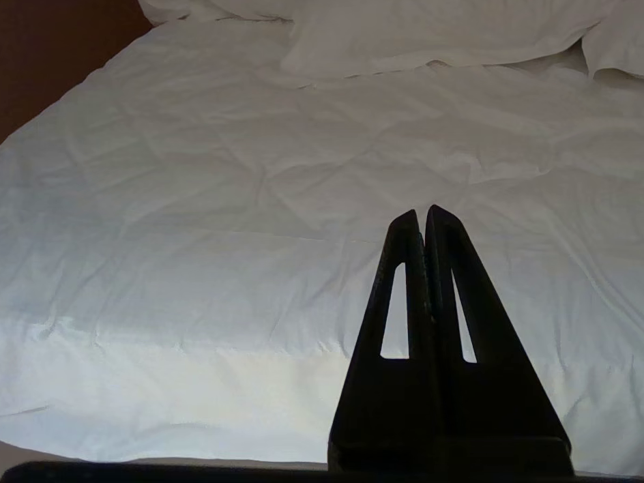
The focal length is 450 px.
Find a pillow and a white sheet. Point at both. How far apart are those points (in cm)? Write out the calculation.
Pillow: pixel (366, 31), depth: about 90.7 cm
White sheet: pixel (168, 219), depth: about 60.7 cm
Gap in the image plane: about 47.6 cm
Depth gap = 90.7 - 60.7 = 30.0 cm
Total distance = sqrt(gap in the image plane^2 + depth gap^2) = sqrt(47.6^2 + 30.0^2) = 56.3 cm
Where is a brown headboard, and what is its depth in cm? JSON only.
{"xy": [29, 40], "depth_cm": 157.0}
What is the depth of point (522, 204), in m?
0.61
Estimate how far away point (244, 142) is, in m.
0.74
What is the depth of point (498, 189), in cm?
63.6
